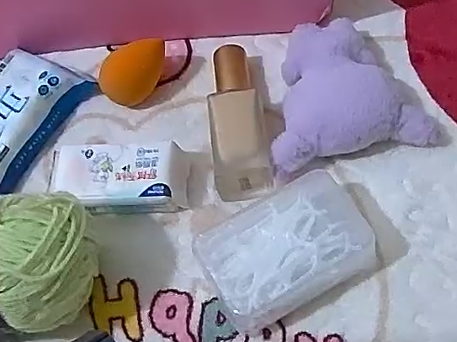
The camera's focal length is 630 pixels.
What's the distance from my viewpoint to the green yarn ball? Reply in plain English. About 0.270 metres from the camera.
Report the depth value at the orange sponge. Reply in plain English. 0.370 metres from the camera.
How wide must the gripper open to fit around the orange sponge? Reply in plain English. Something like 0.040 metres.
